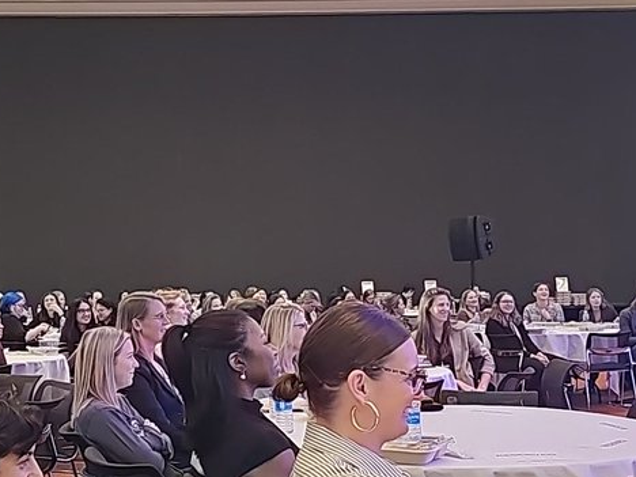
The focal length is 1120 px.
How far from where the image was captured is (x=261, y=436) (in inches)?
131

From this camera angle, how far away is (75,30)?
17866 mm

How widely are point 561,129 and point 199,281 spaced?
6334mm

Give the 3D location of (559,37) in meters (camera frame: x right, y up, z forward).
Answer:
(3.87, 3.24, 18.50)

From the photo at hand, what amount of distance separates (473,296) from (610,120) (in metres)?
6.91

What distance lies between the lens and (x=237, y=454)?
3.30m

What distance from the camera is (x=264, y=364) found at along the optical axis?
139 inches

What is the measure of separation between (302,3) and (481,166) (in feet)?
12.8

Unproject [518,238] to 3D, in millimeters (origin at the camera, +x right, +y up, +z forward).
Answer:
(3191, -5, 18238)

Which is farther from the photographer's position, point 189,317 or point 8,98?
point 8,98

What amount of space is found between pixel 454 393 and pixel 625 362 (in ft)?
19.1

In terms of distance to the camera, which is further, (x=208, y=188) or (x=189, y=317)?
(x=208, y=188)

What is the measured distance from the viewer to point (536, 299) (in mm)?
14508

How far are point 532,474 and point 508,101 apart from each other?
15.2m

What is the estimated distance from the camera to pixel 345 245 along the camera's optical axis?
18.2 metres

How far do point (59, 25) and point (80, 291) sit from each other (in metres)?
4.31

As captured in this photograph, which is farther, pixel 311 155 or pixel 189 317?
pixel 311 155

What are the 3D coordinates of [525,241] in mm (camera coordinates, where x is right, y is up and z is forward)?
(3299, -48, 18245)

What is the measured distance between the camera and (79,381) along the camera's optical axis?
4.55 m

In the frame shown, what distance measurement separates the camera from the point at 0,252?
57.7 ft

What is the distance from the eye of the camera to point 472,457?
12.8 feet
